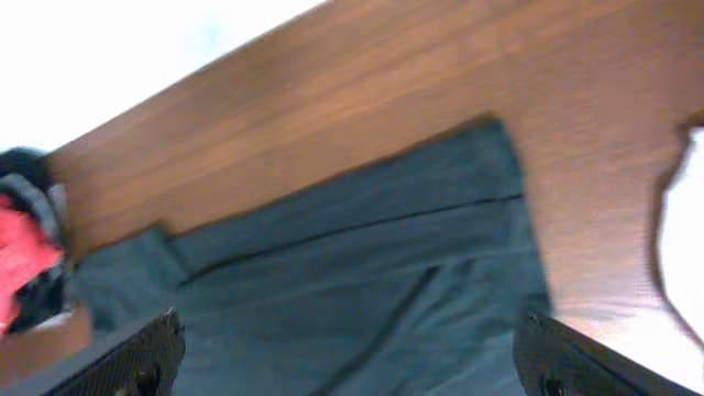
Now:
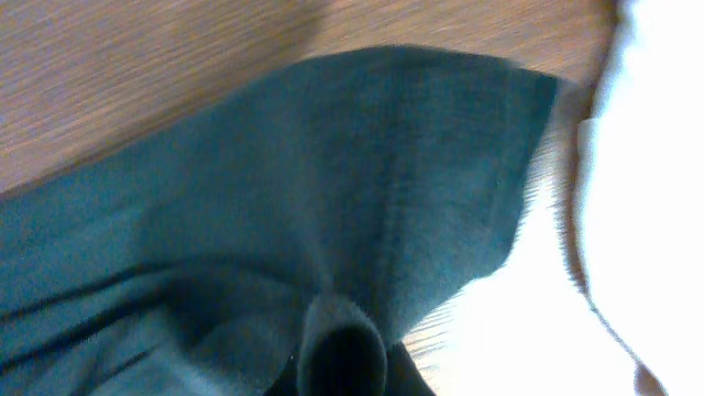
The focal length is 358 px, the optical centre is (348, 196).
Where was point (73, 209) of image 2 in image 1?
[384, 205]
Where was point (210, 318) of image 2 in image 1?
[437, 269]
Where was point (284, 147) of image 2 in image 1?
[491, 190]
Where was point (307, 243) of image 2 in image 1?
[495, 239]
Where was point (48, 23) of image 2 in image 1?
[394, 126]
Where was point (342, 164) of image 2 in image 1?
[520, 202]
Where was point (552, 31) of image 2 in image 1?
[652, 147]
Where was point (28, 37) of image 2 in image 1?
[384, 131]
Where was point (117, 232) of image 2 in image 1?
[401, 219]
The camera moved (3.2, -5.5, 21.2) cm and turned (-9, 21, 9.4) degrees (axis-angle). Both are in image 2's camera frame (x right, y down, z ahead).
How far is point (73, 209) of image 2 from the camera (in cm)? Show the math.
Same point in image 1: (384, 205)
Lens distortion: small
With the camera's turn undone = (384, 205) rotated by (9, -21, -9.4) degrees = (247, 152)
Parallax in x = 247 - 73 = 174 px
Pixels from centre = 247 - 348 = -101 px
Depth = (focal length · move right - pixels from centre · move ahead) / parallax = (358 · 3.2 - (-101) · 21.2) / 174 = (1145.6 - (-2141.2)) / 174 = 3286.8 / 174 = 18.9 cm
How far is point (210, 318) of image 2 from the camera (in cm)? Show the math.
Same point in image 1: (437, 269)
Lens distortion: small
With the camera's turn undone = (437, 269) rotated by (9, -21, -9.4) degrees = (309, 206)
Parallax in y = 206 - 318 = -112 px
Pixels from centre = 206 - 196 = 10 px
Depth = (focal length · move down - pixels from centre · move ahead) / parallax = (358 · (-5.5) - 10 · 21.2) / (-112) = (-1969 - 212) / (-112) = -2181 / (-112) = 19.5 cm
